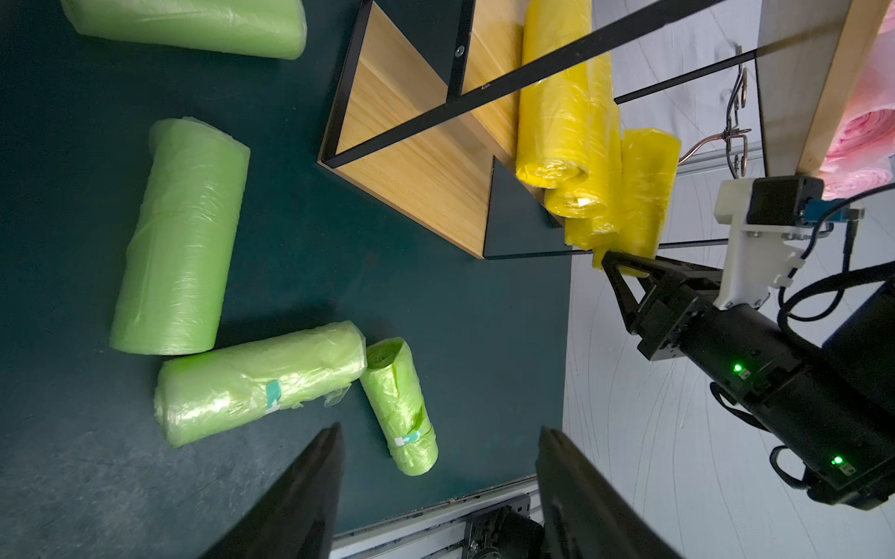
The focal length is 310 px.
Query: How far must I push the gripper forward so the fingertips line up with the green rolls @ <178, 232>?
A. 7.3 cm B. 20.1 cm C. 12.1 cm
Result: C. 12.1 cm
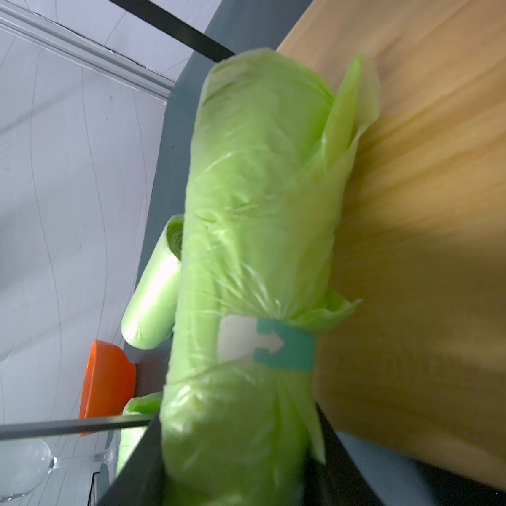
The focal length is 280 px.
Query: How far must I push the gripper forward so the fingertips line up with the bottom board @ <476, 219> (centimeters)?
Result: 0.8 cm
